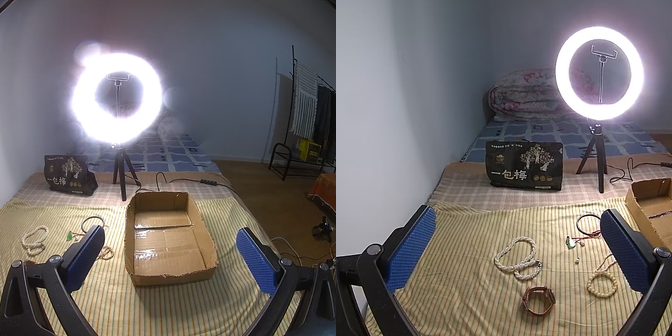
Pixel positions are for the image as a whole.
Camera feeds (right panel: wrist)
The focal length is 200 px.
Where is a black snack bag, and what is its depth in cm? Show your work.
Location: (524, 165)
Opposite edges: (485, 164), (562, 166)
Span in pixels = √((562 − 485)² + (166 − 164)²) = 77 px
Real span ≈ 24.0 cm
Depth = focal length × real span / span in pixels = 200 × 24.0 / 77 = 62.3 cm
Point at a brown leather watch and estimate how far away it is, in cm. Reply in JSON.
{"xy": [539, 300], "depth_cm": 28.9}
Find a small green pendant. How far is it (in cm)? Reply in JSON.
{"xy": [569, 242], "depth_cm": 40.7}
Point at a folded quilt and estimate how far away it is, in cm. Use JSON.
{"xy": [525, 96], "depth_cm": 126.6}
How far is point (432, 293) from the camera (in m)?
0.295
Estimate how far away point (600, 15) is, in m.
1.362
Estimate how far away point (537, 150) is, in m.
0.582
